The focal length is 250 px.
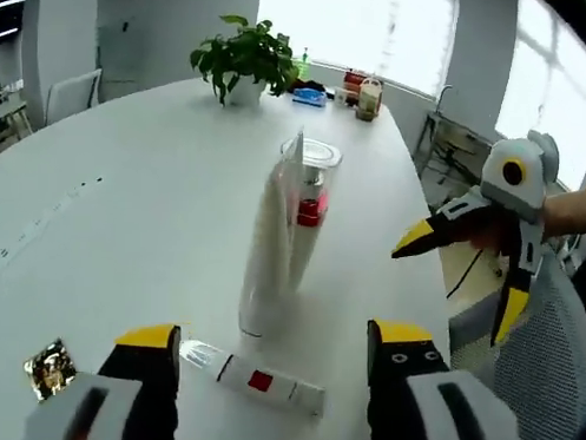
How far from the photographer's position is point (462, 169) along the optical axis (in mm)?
1847

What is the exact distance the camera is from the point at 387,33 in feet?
5.34

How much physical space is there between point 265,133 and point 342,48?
1861 millimetres

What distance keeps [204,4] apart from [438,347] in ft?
9.59

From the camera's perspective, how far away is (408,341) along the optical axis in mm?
90

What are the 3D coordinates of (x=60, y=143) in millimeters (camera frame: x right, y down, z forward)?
(-627, -206, 430)

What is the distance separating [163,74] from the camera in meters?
2.22

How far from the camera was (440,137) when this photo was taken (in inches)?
70.11

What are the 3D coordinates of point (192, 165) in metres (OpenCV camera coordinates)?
(-0.189, -0.103, 0.436)

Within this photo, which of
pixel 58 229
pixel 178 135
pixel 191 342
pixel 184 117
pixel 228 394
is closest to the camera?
pixel 228 394

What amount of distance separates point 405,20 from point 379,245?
228.9 cm

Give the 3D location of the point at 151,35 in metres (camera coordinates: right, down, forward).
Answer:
(-1.568, -2.117, 1.920)

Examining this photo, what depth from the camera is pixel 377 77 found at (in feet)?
6.22

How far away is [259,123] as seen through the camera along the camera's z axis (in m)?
0.69

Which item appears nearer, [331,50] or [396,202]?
[396,202]

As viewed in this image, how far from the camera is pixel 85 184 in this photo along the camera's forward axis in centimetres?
33.0

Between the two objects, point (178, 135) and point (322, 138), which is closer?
point (178, 135)

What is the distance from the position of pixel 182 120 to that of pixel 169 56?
7.684ft

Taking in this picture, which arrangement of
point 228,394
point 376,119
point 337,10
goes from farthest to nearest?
point 337,10 > point 376,119 > point 228,394

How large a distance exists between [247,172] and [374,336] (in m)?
0.40

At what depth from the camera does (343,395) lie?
185 mm

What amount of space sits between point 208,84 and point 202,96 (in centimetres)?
31.2

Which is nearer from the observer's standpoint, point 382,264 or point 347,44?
point 382,264
